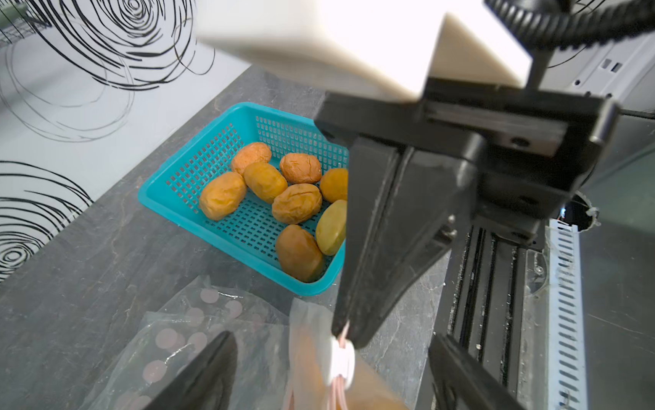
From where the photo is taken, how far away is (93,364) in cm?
37.1

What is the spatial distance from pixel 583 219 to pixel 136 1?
0.92m

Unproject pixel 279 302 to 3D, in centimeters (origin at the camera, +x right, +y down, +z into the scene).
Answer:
(-7.3, 13.8, 38.9)

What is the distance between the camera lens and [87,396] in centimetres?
34.9

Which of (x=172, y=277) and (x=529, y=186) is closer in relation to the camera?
(x=529, y=186)

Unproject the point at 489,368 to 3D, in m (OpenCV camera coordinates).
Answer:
(0.203, 0.191, 0.312)

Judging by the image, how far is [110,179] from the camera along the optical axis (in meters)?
0.58

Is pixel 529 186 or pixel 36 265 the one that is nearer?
pixel 529 186

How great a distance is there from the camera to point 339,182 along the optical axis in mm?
434

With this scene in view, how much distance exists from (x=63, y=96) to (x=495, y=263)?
797mm

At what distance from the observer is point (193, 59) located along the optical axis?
0.68 meters

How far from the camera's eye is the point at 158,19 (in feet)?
1.92

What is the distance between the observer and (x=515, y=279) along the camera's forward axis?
367 millimetres

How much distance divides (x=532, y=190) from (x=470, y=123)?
3.2 centimetres

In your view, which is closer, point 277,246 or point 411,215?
point 411,215

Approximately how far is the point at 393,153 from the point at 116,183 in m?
0.70

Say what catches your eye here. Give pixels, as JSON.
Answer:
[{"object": "teal mesh basket", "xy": [156, 198]}]

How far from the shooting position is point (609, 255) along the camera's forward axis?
367 mm
